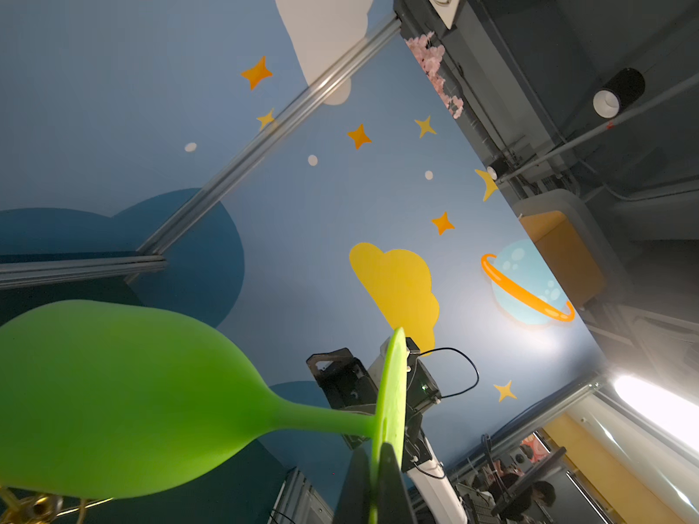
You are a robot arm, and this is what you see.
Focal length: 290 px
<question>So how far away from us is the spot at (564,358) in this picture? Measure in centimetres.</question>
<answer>The depth of the spot at (564,358) is 76.8 centimetres.</answer>
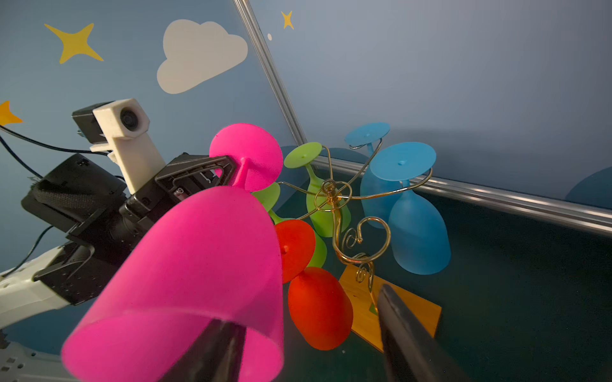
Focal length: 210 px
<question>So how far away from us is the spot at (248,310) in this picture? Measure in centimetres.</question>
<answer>The depth of the spot at (248,310) is 7.6 centimetres.</answer>
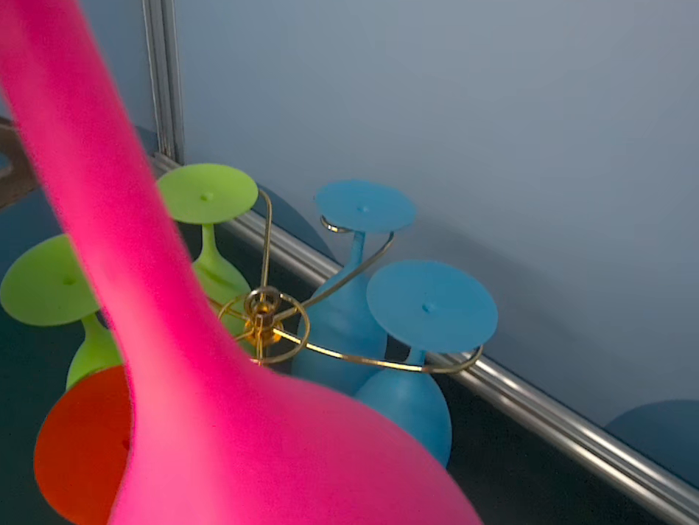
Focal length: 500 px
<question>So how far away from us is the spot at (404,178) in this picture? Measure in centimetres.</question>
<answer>The depth of the spot at (404,178) is 62.9 centimetres.</answer>
